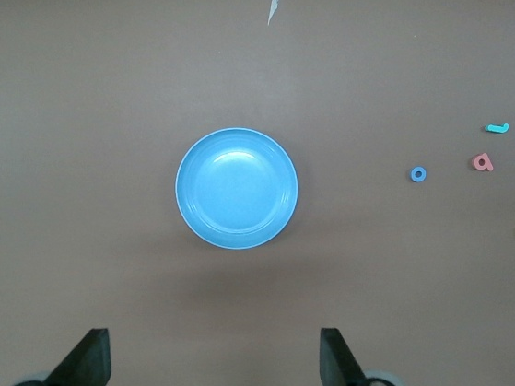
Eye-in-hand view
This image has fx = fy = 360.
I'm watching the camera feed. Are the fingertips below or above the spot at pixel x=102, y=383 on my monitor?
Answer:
above
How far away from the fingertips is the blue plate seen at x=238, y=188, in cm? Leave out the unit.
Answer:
43.5
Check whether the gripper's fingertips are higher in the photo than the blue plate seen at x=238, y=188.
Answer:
no
